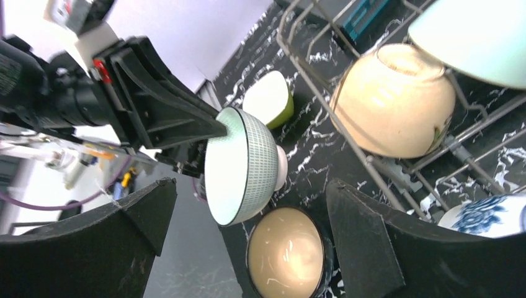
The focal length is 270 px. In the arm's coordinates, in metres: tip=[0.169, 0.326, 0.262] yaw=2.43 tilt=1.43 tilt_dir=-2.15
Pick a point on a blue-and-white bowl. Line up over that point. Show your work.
Blue-and-white bowl: pixel (490, 217)
Going straight down, the gripper lands at: (398, 240)
Error right in the picture: about 0.093 m
Error up in the picture: about -0.016 m, after correcting for the viewing angle (in raw pixels, the point is above the landing spot)
Picture right, in the arm's axes = (cos(yaw), sin(yaw)) = (cos(2.43), sin(2.43)) = (-0.757, 0.653)
Picture up, in the arm's axes = (-sin(yaw), cos(yaw)) = (-0.653, -0.757)
Move = error right * picture right + error up * picture up = 0.093 * (-0.757, 0.653) + (-0.016) * (-0.653, -0.757) = (-0.060, 0.073) m
New position = tip + move = (0.169, 0.326) + (-0.060, 0.073) = (0.109, 0.399) m
Distance to move = sqrt((-0.060)^2 + 0.073^2) = 0.094 m
Lined up to begin with (within 0.02 m)? 0.094 >= 0.02, so no
